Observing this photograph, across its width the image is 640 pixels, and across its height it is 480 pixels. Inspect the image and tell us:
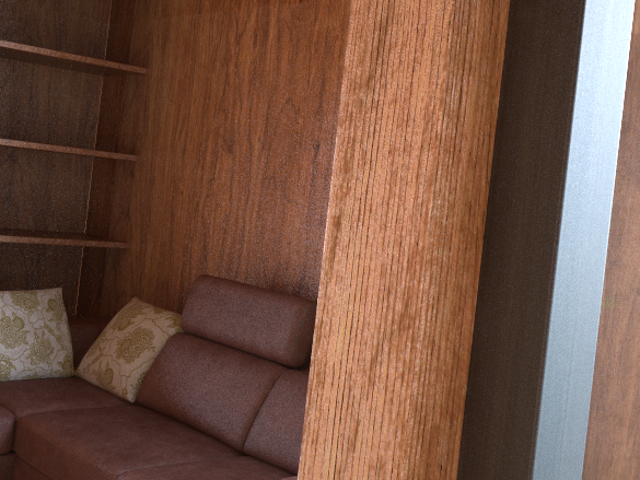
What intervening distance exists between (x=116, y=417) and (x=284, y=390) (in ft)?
1.96

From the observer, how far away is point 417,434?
627 mm

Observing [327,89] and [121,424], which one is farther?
[327,89]

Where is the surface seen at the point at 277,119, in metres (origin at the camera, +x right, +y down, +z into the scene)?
(-0.15, -0.43, 3.49)

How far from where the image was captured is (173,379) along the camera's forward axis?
3240 millimetres

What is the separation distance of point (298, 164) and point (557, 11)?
278 centimetres

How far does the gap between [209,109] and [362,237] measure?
324 cm

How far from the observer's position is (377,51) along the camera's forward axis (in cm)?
66

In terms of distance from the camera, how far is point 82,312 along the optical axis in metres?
4.52

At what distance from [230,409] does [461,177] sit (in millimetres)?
2439

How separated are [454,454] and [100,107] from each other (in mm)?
4097

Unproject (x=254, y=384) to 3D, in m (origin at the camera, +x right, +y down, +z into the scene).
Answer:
(-0.20, 0.44, 2.97)

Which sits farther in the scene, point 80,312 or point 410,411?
point 80,312

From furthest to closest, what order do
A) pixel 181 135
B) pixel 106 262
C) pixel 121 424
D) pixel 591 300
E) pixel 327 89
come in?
pixel 106 262
pixel 181 135
pixel 327 89
pixel 121 424
pixel 591 300

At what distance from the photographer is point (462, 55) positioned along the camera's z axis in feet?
2.02

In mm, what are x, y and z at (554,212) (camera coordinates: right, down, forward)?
(147, -17, 604)

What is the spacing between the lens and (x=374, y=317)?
645mm

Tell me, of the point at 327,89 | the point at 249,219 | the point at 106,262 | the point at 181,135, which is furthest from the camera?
the point at 106,262

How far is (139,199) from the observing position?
165 inches

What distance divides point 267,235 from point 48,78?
4.98ft

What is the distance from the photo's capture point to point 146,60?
13.9 feet

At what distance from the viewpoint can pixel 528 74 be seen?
0.62m
